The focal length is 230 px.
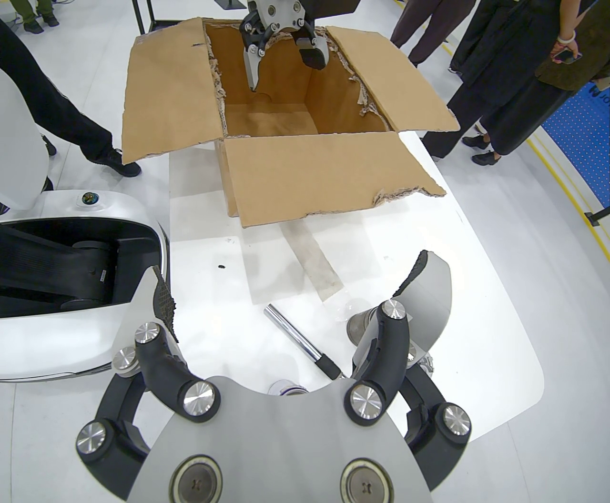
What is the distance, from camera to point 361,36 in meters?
0.40

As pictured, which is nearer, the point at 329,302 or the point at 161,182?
the point at 329,302

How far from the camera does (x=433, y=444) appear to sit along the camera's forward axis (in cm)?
6.0

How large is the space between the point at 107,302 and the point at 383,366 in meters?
0.90

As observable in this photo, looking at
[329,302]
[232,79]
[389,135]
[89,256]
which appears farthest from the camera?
[89,256]

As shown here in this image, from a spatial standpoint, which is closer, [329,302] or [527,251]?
[329,302]

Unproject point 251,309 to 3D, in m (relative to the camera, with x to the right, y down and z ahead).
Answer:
(-0.062, 0.091, 0.337)

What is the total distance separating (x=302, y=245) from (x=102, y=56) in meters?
2.24

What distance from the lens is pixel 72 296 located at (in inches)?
26.50

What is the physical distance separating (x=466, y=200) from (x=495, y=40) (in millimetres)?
966

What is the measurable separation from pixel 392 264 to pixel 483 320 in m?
0.19

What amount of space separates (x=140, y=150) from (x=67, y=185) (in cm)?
126.9

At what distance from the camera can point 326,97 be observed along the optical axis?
0.43 meters

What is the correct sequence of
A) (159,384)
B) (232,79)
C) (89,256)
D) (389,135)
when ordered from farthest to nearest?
(89,256)
(232,79)
(389,135)
(159,384)

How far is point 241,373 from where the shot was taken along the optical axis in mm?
303

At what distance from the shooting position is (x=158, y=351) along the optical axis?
0.244ft

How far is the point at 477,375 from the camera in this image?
13.78 inches

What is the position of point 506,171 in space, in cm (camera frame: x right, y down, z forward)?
(178.4, -64.2, 177.1)

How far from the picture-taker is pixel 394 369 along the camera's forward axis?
0.225 feet

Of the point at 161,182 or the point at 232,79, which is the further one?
the point at 161,182

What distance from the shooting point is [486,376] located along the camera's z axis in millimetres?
352

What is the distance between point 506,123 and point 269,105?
1.27 m

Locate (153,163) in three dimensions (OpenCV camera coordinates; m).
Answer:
(-0.735, -0.443, 1.182)
